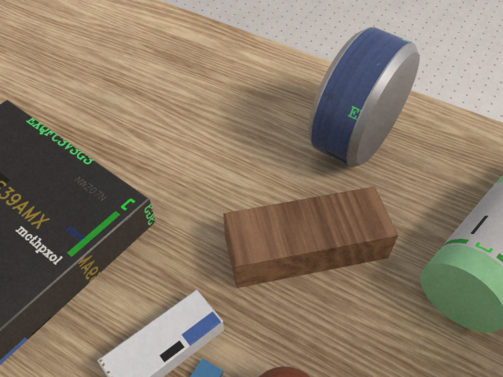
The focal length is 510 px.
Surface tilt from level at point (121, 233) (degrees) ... 90°
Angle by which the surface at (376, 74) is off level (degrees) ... 26°
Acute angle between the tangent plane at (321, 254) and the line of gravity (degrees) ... 0°
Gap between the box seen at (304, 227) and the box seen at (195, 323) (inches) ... 0.8 in
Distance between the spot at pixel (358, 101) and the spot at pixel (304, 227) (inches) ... 3.0 in
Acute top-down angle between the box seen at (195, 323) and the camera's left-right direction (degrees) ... 40°
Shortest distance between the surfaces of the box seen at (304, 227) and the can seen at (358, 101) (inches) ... 0.8 in
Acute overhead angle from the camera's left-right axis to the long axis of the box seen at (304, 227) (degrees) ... 12°
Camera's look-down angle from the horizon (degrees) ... 52°
